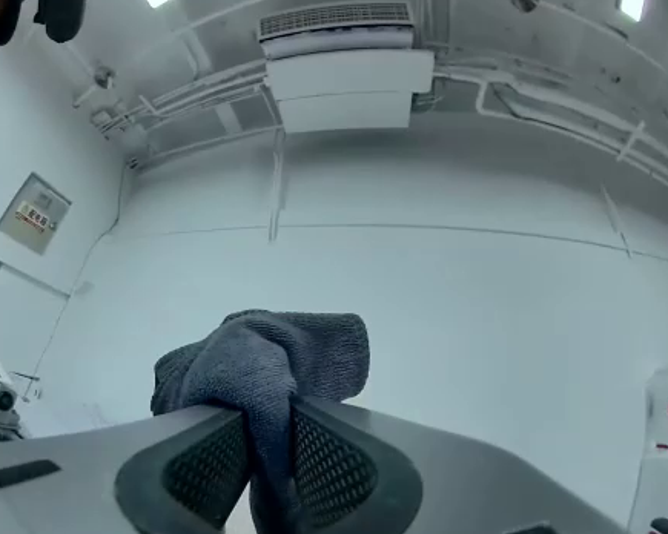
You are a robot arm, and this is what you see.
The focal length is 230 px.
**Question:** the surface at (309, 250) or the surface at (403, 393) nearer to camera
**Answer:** The surface at (403, 393), by the look of it.

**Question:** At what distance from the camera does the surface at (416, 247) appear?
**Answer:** Its depth is about 1.29 m.

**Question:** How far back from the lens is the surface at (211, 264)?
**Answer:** Looks like 1.32 m.

